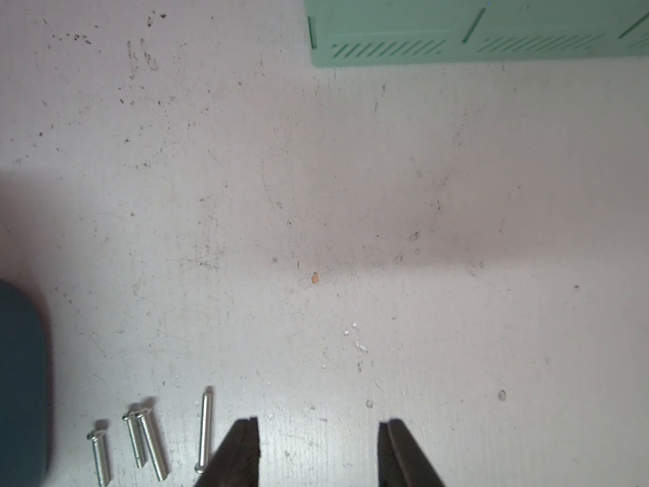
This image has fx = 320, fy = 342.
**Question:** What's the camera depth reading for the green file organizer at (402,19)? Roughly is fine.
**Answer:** 160 mm, roughly.

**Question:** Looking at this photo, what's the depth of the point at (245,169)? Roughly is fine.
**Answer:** Around 199 mm.

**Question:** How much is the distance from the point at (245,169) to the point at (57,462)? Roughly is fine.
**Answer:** My estimate is 209 mm.

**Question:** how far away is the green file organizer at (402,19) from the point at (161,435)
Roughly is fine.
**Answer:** roughly 257 mm

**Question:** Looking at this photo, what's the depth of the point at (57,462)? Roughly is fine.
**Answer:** 198 mm.

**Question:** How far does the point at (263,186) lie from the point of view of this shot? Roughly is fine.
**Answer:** Roughly 198 mm.

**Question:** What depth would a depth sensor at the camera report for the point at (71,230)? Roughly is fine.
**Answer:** Its depth is about 203 mm.

